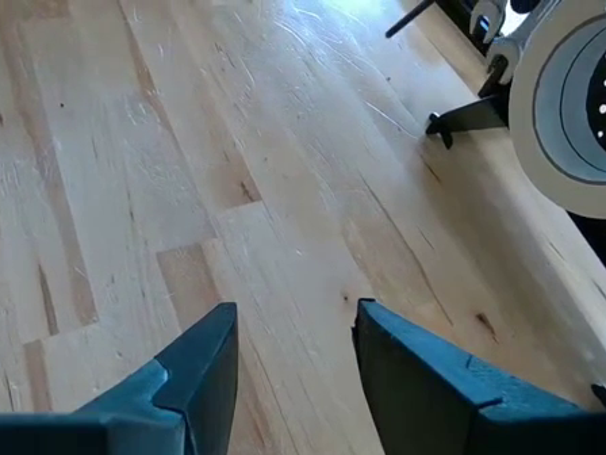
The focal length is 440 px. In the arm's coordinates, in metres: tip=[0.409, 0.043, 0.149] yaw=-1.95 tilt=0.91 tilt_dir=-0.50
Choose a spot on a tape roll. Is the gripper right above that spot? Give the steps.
Tape roll: pixel (597, 187)
Going straight down, the gripper lands at: (234, 424)
Gap right in the picture ≈ 0.171 m
Gap up in the picture ≈ 0.099 m
Picture right, in the arm's axes = (cos(yaw), sin(yaw)) = (cos(-1.95), sin(-1.95)) = (-0.370, -0.929)
Picture up, in the arm's axes = (-sin(yaw), cos(yaw)) = (0.929, -0.370)
Move = gap right × picture right + gap up × picture up = 0.171 × (-0.370, -0.929) + 0.099 × (0.929, -0.370) = (0.029, -0.195) m
New position = tip + move = (0.409, 0.043) + (0.029, -0.195) = (0.438, -0.152) m
Distance to move = √(0.029² + (-0.195)²) = 0.197 m
Lined up (within 0.02 m)? 0.197 ≥ 0.02, so no
